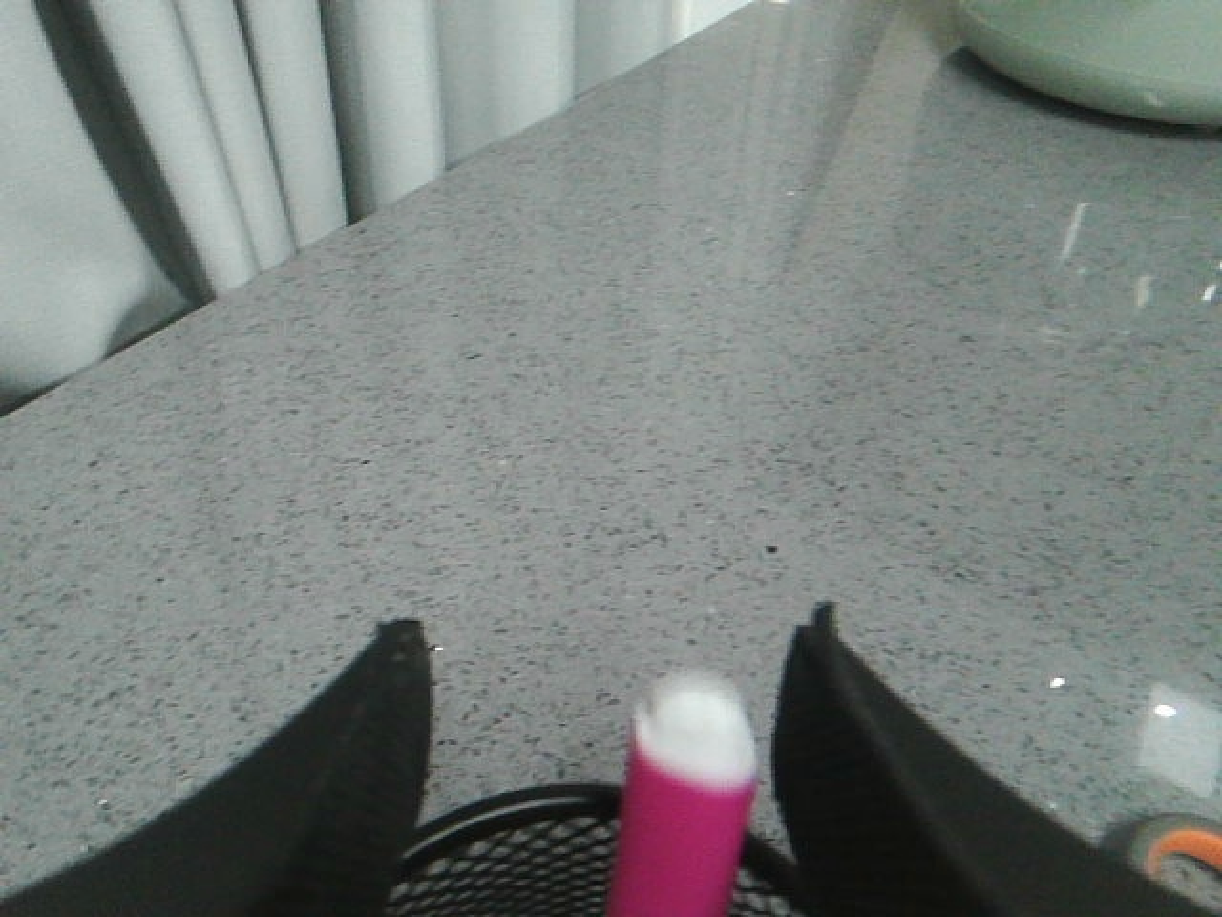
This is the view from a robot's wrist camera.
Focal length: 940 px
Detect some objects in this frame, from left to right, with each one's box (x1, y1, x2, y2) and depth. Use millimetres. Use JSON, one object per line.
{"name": "white curtain", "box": [0, 0, 747, 411], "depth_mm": 377}
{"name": "black mesh cup", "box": [386, 785, 804, 917], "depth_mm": 140}
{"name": "green bowl", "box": [957, 0, 1222, 126], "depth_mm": 502}
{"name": "orange scissors", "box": [1128, 814, 1222, 879], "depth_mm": 232}

